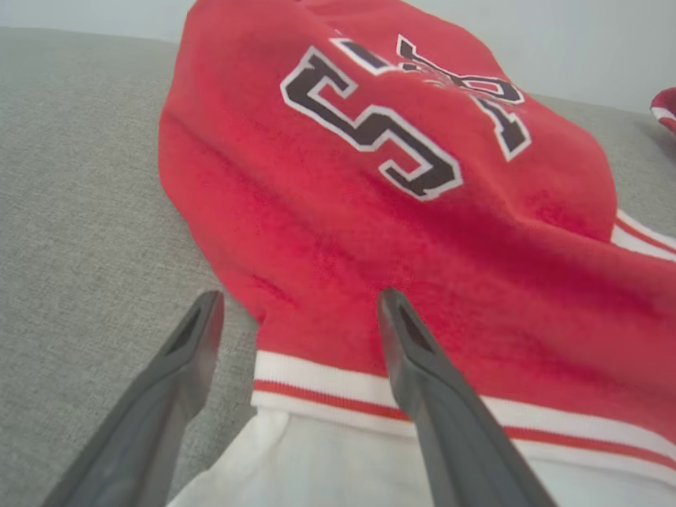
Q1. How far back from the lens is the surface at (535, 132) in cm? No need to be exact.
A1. 13 centimetres.

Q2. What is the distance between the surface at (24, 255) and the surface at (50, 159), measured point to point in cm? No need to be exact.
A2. 7 centimetres.

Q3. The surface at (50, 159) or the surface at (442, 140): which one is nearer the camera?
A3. The surface at (442, 140).

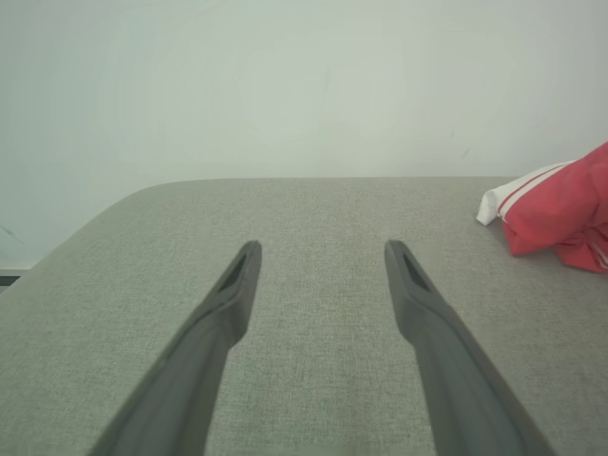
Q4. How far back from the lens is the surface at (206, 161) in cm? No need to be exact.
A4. 62 centimetres.

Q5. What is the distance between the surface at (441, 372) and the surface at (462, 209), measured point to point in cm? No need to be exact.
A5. 32 centimetres.

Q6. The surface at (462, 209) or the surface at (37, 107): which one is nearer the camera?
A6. The surface at (462, 209).

